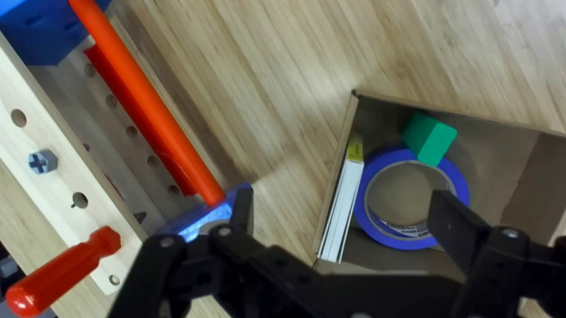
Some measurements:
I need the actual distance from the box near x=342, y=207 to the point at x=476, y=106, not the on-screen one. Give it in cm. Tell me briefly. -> 16.9 centimetres
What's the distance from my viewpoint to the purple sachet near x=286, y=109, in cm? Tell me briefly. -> I don't see the purple sachet anywhere in the frame.
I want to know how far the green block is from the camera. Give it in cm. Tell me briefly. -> 22.3 centimetres.
